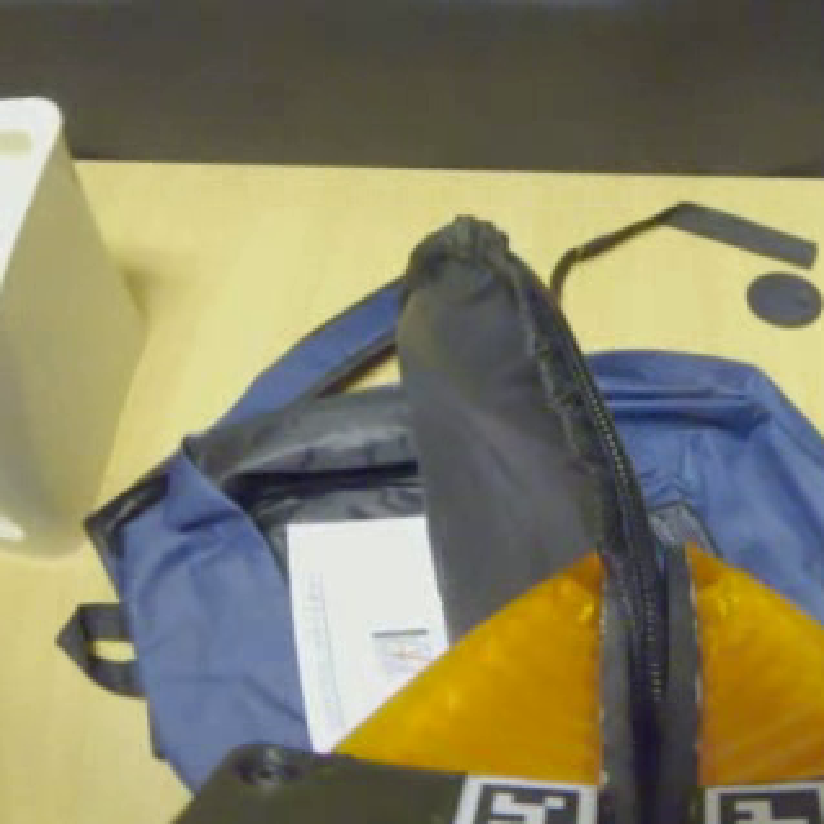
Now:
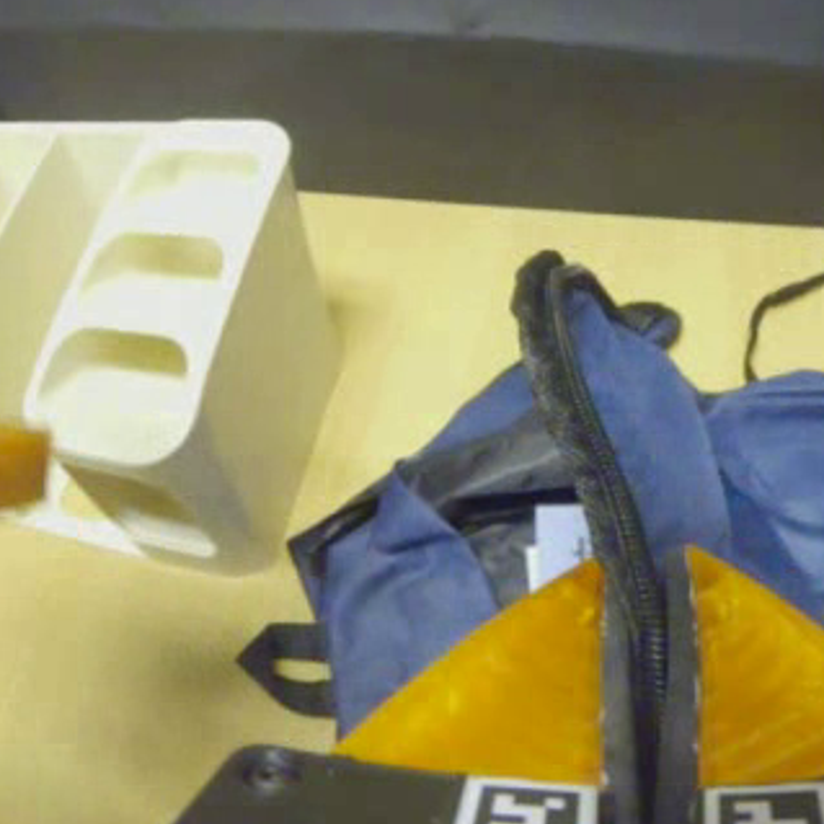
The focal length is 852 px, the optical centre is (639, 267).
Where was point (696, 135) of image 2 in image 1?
[490, 86]
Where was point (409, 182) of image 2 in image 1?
[205, 146]
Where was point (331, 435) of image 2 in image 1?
[134, 413]
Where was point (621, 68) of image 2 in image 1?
[407, 20]
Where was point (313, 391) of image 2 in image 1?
[114, 369]
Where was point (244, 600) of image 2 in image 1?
[57, 582]
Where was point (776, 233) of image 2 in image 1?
[585, 182]
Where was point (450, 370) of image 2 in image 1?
[247, 343]
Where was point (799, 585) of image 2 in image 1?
hidden
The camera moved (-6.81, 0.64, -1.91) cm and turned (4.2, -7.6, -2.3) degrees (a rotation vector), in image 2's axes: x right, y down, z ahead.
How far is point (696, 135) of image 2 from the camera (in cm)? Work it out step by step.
Match in image 1: (490, 86)
Lens distortion: too large to triangulate
Estimated depth ≈ 67.2 cm
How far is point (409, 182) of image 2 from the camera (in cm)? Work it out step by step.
Match in image 1: (205, 146)
Lens distortion: too large to triangulate
Estimated depth ≈ 75.4 cm
